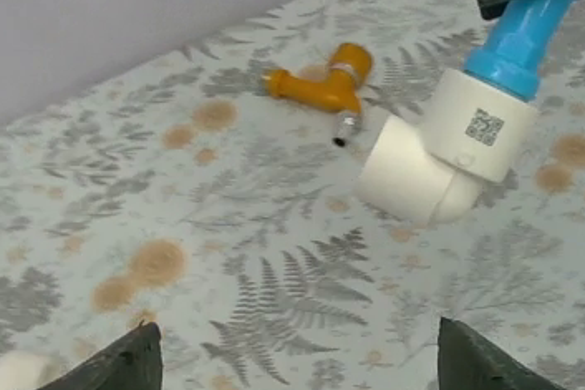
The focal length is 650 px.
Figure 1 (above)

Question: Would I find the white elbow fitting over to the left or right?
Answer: right

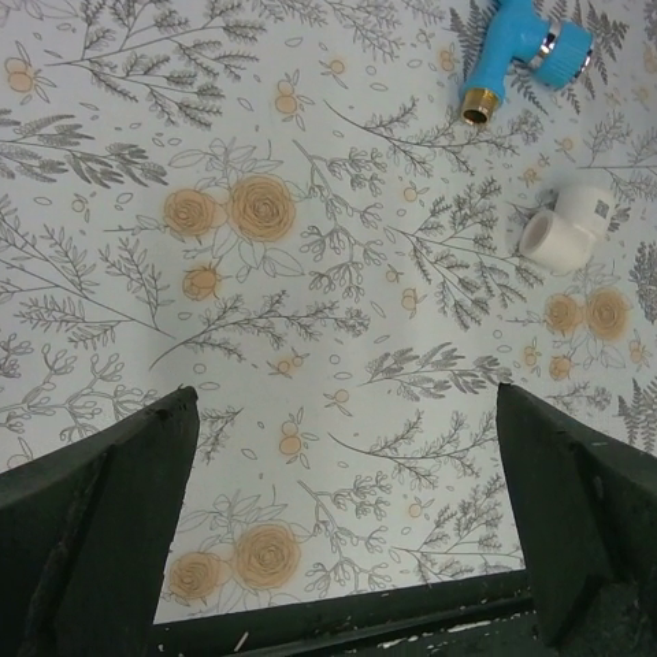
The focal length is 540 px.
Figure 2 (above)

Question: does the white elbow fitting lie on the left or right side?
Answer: right

